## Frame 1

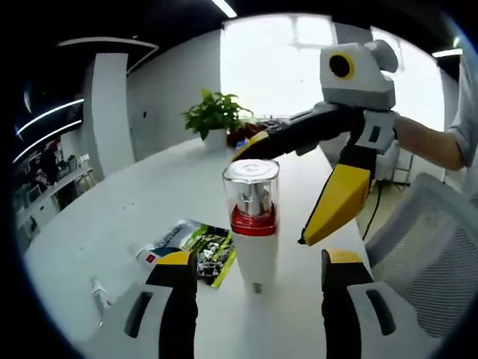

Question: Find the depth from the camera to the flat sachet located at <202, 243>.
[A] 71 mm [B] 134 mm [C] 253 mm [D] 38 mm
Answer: C

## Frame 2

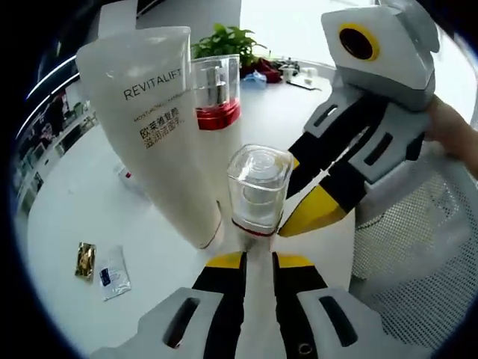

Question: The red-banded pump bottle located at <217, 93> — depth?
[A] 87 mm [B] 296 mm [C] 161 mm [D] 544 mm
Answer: A

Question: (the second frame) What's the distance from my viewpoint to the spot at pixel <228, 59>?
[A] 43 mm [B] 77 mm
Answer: B

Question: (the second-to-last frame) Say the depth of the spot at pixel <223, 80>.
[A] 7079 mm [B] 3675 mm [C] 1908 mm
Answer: C

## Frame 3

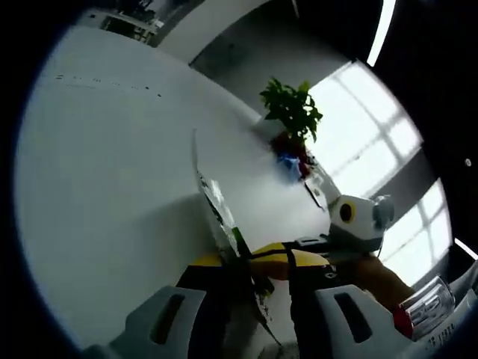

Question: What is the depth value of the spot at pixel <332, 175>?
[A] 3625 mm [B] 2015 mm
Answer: B

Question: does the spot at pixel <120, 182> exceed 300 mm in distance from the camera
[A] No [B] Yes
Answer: A

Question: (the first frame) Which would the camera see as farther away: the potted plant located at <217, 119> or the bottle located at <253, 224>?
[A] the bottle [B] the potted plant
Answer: B

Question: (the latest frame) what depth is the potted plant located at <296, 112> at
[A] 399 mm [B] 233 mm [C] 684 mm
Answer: C

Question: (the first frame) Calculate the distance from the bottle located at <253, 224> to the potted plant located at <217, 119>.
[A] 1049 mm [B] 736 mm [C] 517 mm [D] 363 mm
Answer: B

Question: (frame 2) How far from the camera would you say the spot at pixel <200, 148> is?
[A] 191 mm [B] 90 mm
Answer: B

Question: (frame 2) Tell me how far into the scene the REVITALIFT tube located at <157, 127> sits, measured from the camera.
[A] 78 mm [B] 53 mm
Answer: B

